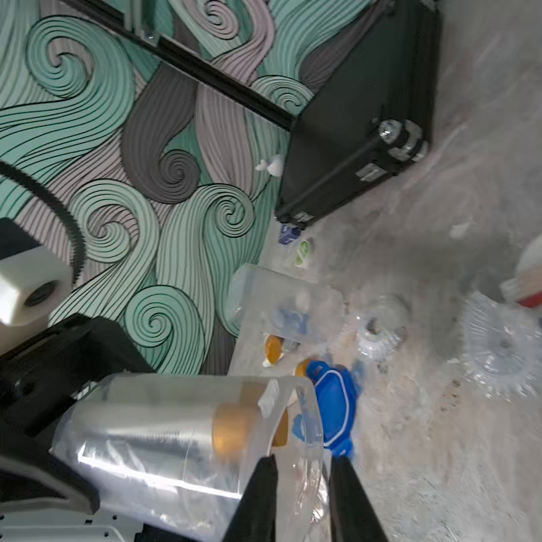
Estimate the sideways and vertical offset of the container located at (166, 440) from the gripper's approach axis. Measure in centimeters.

6.6 left, 4.9 down

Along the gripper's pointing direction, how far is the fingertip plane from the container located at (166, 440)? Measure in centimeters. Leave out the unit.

5.1

